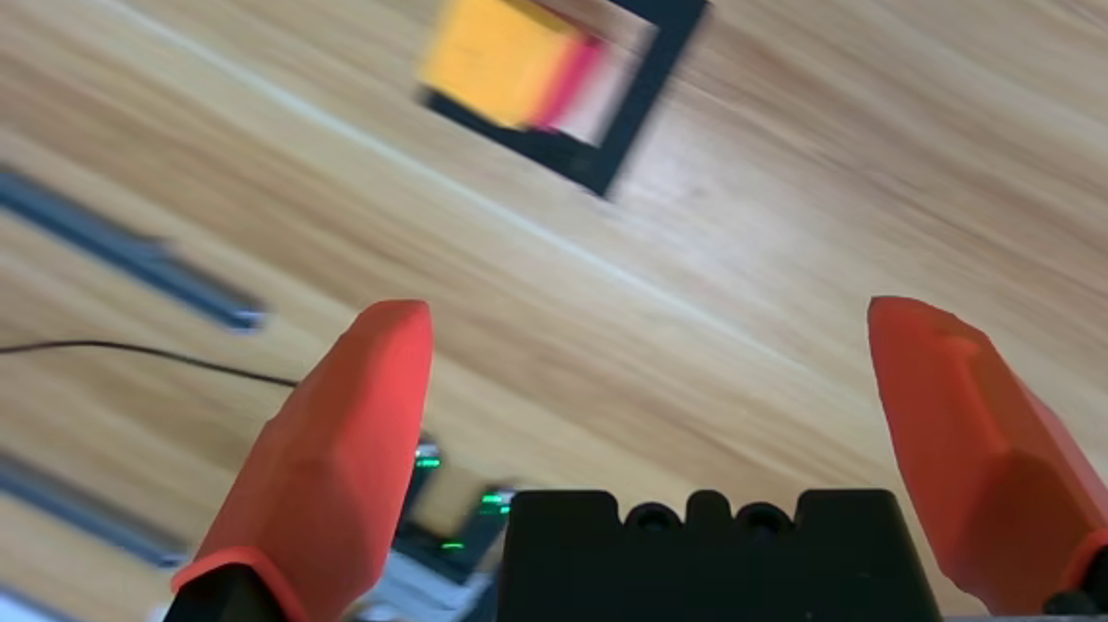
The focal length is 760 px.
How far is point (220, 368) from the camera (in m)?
0.429
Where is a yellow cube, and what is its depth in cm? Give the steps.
Position in the image: (498, 53)
Edge pixels: (439, 20), (553, 82)
Size in pixels = √((553 − 439)² + (82 − 20)²) = 130 px
True size ≈ 4.6 cm
Distance = focal length × true size / size in pixels = 760 × 4.6 / 130 = 26.9 cm
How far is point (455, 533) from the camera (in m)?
0.450
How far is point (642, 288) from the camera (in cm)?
38.0
